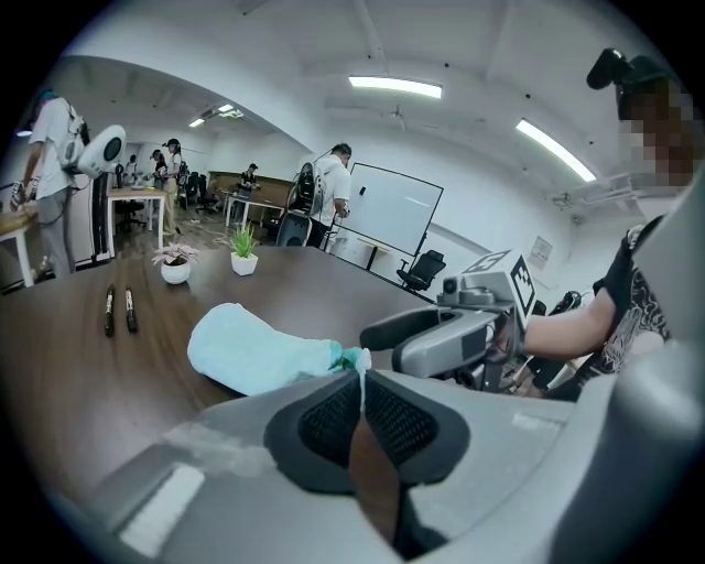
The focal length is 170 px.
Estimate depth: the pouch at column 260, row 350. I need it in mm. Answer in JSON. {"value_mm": 184}
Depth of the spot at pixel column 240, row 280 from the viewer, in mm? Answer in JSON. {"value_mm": 348}
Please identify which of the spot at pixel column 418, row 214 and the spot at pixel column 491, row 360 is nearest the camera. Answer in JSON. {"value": "spot at pixel column 491, row 360"}
